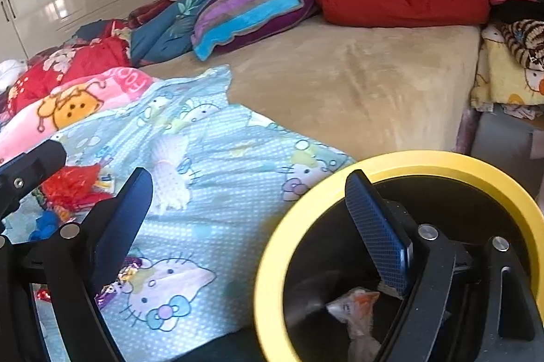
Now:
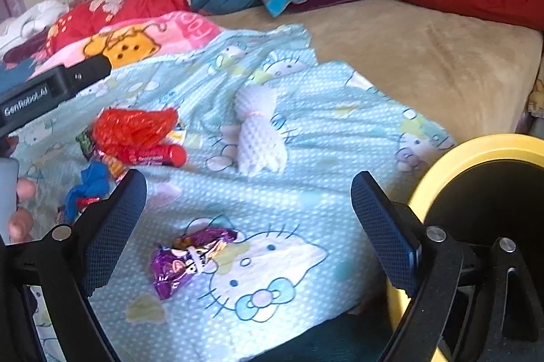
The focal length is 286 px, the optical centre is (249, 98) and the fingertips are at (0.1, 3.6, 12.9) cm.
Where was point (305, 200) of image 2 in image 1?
[199, 232]
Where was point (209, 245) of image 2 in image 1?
[123, 270]
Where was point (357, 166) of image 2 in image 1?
[245, 200]
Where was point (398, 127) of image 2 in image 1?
[288, 159]
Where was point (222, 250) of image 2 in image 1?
[134, 274]
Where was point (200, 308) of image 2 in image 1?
[121, 320]
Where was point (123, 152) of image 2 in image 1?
[67, 202]
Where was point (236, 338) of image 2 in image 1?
[149, 344]
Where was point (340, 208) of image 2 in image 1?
[227, 237]
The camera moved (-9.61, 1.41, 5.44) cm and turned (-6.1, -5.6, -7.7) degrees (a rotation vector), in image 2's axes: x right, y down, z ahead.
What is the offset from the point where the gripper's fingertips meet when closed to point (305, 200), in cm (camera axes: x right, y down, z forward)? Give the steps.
Match in image 1: (199, 232)
Lens distortion: too large to triangulate
Depth ≈ 25.1 cm
Right of the camera ≈ 5.3 cm
Down from the camera ≈ 9.5 cm
From the fingertips = (right, down, depth) − fingertips = (5.3, 9.5, 25.1) − (0.1, 3.6, 12.9) = (5.2, 5.9, 12.2) cm
If I closed now, would that point be between the fingertips? no
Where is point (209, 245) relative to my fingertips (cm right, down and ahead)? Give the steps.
Match in image 1: (123, 270)
Lens distortion: too large to triangulate
Depth ≈ 21.4 cm
Right of the camera ≈ -3.3 cm
Down from the camera ≈ 12.2 cm
From the fingertips = (right, down, depth) − fingertips = (-3.3, 12.2, 21.4) − (0.1, 3.6, 12.9) = (-3.4, 8.6, 8.5) cm
If I closed now, would that point be between the fingertips? no
